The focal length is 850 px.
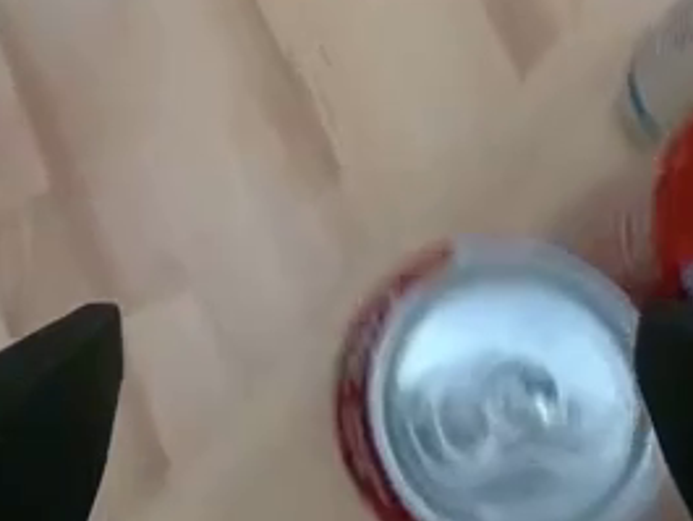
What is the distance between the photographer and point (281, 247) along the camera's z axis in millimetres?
431

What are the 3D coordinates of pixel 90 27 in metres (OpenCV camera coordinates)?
(-0.140, -0.127, 0.448)

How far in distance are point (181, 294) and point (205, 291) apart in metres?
0.012

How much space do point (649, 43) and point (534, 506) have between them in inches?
7.25

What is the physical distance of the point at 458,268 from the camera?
15.7cm

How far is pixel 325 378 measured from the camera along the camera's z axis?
0.276 meters

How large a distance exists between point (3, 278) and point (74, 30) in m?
0.139

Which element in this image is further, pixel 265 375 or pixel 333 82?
pixel 333 82

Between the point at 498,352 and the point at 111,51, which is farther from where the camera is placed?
the point at 111,51

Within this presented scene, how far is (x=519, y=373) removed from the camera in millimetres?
154

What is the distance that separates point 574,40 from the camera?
458mm

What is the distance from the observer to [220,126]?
0.441 meters

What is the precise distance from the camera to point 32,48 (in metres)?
0.444

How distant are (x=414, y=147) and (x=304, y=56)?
0.254 feet

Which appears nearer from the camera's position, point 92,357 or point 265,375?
point 92,357

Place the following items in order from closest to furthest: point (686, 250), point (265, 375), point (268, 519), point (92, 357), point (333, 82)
point (92, 357) → point (686, 250) → point (268, 519) → point (265, 375) → point (333, 82)

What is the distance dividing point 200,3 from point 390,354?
13.78 inches

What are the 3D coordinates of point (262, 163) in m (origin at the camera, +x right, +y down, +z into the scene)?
(-0.044, -0.051, 0.438)

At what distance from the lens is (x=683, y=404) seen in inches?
3.89

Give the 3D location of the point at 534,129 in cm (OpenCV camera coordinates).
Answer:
(6.5, -4.5, 29.3)

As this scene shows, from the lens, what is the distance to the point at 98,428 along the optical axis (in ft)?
0.320

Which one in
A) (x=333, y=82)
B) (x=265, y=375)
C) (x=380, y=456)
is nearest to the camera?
(x=380, y=456)

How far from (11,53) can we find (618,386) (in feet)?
1.287
